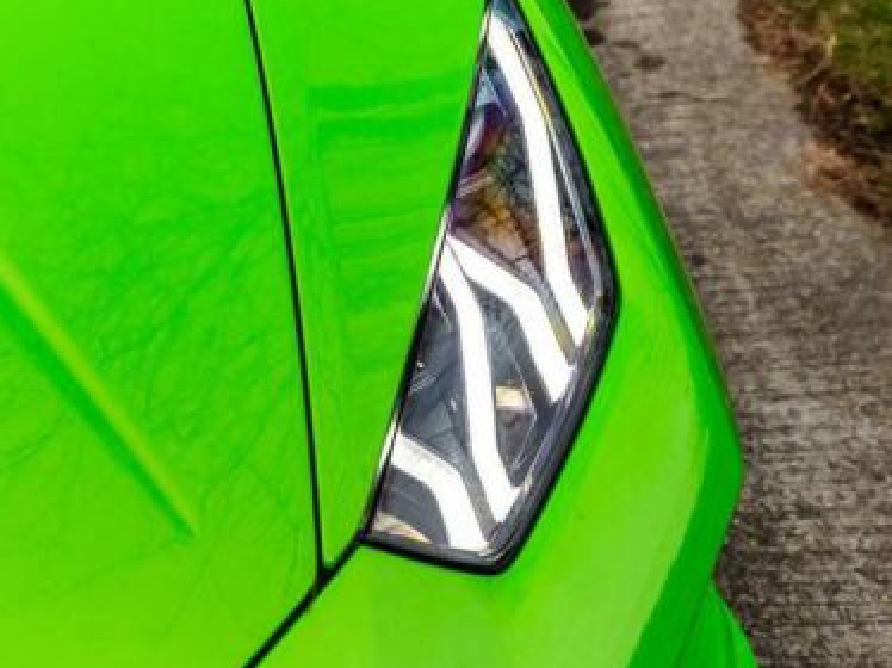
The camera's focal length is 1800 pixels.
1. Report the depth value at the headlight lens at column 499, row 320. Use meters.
1.53 meters
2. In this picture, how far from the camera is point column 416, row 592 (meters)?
1.36 meters
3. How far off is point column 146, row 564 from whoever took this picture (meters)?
1.32 meters
